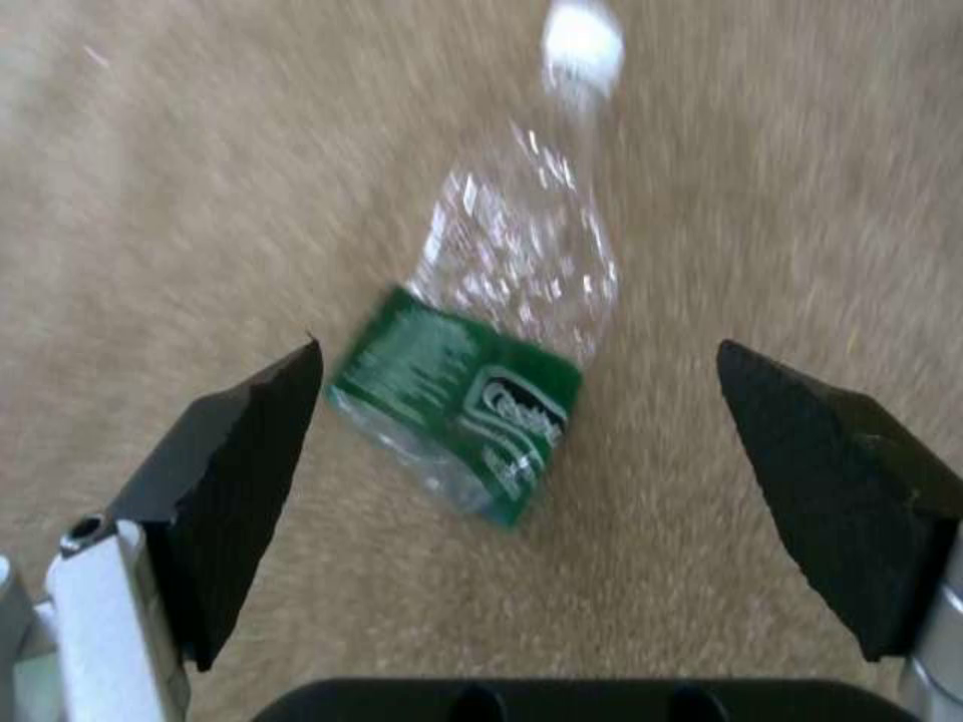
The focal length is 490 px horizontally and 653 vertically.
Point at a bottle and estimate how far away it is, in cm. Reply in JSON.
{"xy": [462, 374], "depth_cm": 17.3}
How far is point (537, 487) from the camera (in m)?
0.178
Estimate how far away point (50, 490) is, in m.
0.202
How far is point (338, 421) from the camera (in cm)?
19.6
